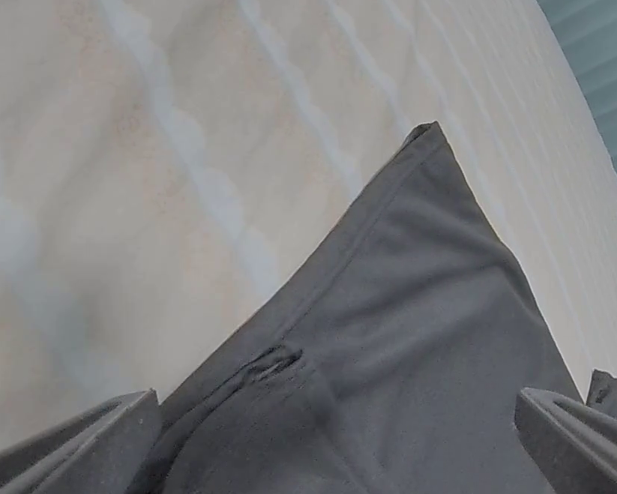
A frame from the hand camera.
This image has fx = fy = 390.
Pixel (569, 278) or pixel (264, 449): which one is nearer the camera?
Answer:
Pixel (264, 449)
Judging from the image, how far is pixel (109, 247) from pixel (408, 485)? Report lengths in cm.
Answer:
Around 18.5 centimeters
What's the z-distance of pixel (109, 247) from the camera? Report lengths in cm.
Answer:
Around 12.7 centimeters
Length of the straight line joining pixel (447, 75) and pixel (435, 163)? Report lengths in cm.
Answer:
Around 12.5 centimeters
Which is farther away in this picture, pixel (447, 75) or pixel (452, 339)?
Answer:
Pixel (447, 75)
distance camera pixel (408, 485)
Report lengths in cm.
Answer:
Around 18.8 centimeters
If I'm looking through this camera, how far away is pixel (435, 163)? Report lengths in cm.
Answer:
Around 25.7 centimeters
